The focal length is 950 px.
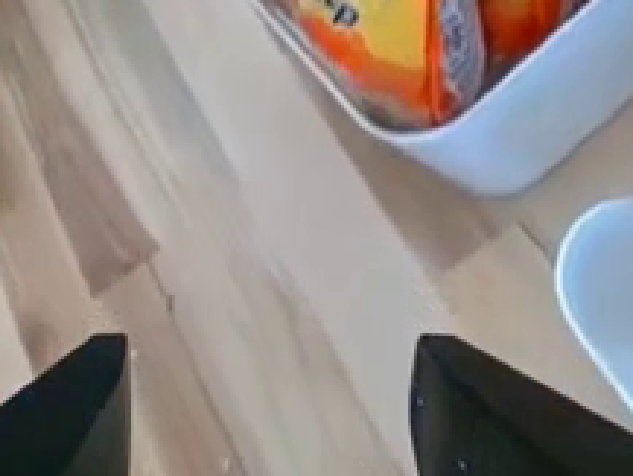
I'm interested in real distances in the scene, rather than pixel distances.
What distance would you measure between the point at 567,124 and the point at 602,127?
0.025m

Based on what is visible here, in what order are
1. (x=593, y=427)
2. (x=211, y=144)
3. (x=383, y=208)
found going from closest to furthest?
(x=593, y=427) < (x=383, y=208) < (x=211, y=144)

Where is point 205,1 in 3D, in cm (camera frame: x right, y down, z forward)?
(-5.3, -11.2, 44.1)

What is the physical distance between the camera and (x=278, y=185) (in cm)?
39.4

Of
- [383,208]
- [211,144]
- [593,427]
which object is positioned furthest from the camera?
[211,144]

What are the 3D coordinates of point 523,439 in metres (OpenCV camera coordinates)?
(0.017, 0.017, 0.081)

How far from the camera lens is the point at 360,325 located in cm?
36.0

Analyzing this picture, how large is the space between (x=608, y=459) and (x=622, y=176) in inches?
10.72

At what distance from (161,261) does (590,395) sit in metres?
0.184

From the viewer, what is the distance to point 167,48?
443mm

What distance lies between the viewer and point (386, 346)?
35.3 cm

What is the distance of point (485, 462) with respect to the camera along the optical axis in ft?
0.291

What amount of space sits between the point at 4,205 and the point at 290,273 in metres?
0.172

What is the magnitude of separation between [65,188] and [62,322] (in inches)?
2.66

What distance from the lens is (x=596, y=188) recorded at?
1.107 feet

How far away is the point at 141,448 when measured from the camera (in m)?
0.386

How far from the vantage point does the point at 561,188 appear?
0.343 meters

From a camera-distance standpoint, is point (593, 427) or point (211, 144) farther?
point (211, 144)

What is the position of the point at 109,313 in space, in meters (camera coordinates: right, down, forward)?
(-0.093, 0.034, 0.413)

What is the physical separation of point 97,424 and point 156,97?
367mm

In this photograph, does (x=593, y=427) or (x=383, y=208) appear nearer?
(x=593, y=427)

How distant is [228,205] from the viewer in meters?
0.402
